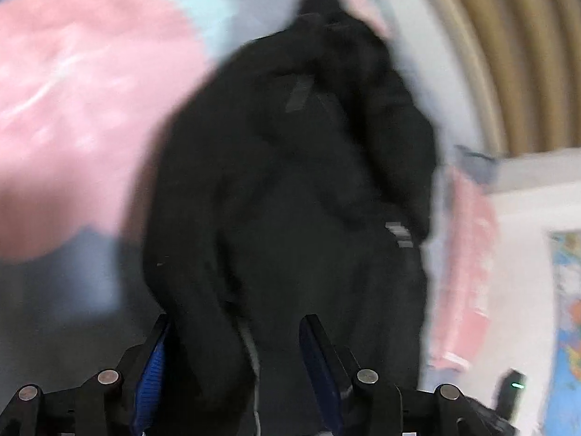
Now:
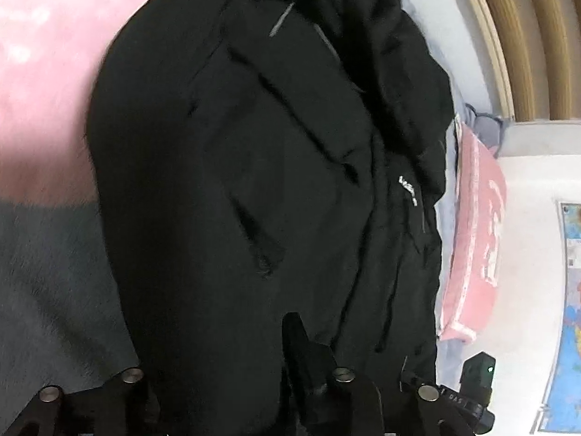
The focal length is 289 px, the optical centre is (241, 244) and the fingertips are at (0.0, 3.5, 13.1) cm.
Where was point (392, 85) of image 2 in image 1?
[389, 145]
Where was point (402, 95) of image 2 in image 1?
[396, 153]
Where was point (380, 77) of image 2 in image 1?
[379, 137]
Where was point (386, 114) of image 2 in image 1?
[383, 170]
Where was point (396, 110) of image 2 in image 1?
[391, 166]
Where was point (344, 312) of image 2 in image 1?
[346, 342]
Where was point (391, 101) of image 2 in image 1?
[387, 158]
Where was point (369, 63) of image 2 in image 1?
[370, 125]
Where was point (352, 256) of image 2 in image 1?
[353, 293]
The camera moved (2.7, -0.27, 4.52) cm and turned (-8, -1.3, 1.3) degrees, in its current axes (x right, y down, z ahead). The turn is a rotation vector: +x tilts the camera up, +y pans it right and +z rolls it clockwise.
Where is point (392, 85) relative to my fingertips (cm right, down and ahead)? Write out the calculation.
In image 1: (389, 145)
Lens distortion: too large to triangulate
Depth ≈ 22.4 cm
Right of the camera ≈ 14.9 cm
Down from the camera ≈ -15.7 cm
From the fingertips = (right, down, depth) − fingertips = (14.9, -15.7, 22.4) − (0.0, 3.5, 13.1) = (14.9, -19.2, 9.3) cm
If I closed now, would that point be between the fingertips? no
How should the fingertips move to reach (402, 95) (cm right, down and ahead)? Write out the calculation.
In image 1: (396, 153)
Lens distortion: too large to triangulate
Depth ≈ 22.8 cm
Right of the camera ≈ 16.1 cm
Down from the camera ≈ -15.0 cm
From the fingertips = (right, down, depth) − fingertips = (16.1, -15.0, 22.8) − (0.0, 3.5, 13.1) = (16.1, -18.5, 9.7) cm
If I closed now, would that point be between the fingertips? no
